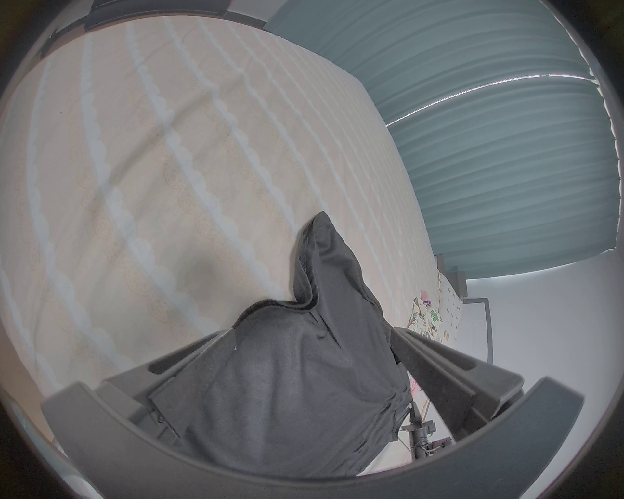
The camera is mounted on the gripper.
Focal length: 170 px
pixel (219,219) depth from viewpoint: 15.2 cm
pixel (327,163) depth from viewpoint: 29.5 cm
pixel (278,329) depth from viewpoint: 17.2 cm
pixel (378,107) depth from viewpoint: 102.6 cm
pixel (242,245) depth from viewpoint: 16.6 cm
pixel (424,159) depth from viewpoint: 109.8 cm
